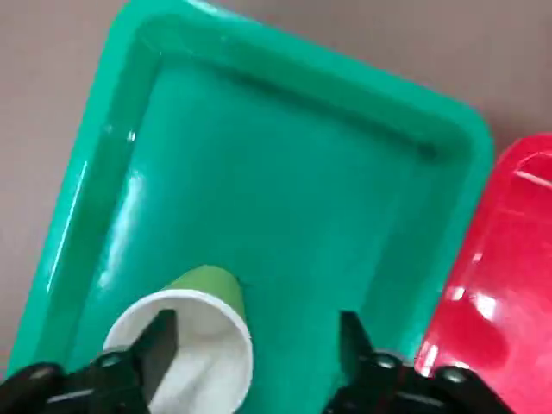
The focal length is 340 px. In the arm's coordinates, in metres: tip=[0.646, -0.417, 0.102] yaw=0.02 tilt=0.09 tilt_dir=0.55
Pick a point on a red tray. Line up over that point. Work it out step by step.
Red tray: pixel (492, 323)
Going straight down, the gripper lands at: (258, 267)
Offset right in the picture ~ 0.191 m
Offset up in the picture ~ -0.051 m
Picture right, in the arm's axes = (cos(yaw), sin(yaw)) = (cos(0.02), sin(0.02)) = (1.000, 0.020)
Picture up, in the arm's axes = (-sin(yaw), cos(yaw)) = (-0.020, 1.000)
Move = offset right * picture right + offset up * picture up = 0.191 * (1.000, 0.020) + (-0.051) * (-0.020, 1.000) = (0.192, -0.047) m
Goal = tip + move = (0.646, -0.417) + (0.192, -0.047) = (0.838, -0.464) m
Distance to move = sqrt(0.192**2 + (-0.047)**2) = 0.198 m
Lined up already (within 0.02 m)? 0.198 >= 0.02, so no
